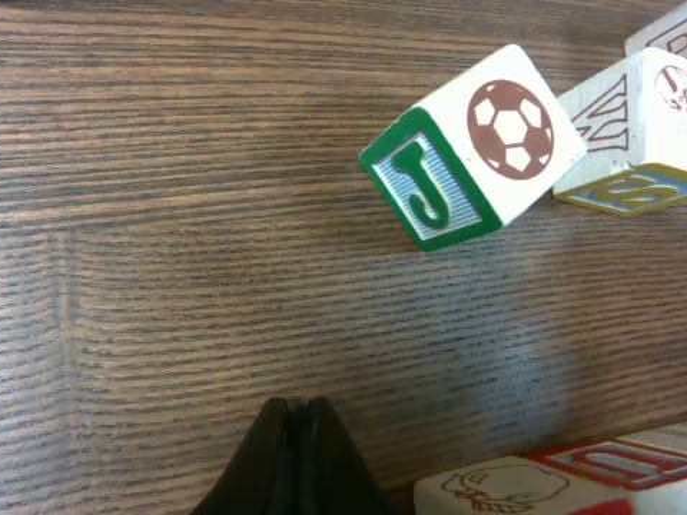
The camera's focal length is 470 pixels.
Of the two, the pale figure cube seen at 650,122 and the soccer-ball cube seen at 470,143, which one is farther back? the pale figure cube
The pale figure cube seen at 650,122 to the wooden desk seen at 128,215, how far? 120 mm
Answer this for the image: point 431,322 closer to the camera than point 99,249? no
Does the camera see the wooden desk seen at 128,215 from a shorter distance than point 484,272? yes
Looking at this photo, what's the depth of point 368,305? 111 mm
Estimate depth: point 78,417. 84 mm
Between the soccer-ball cube seen at 470,143 and point 431,322, how far is it? 46 mm
How far is point 385,183 from where the picture was taken? 113 mm
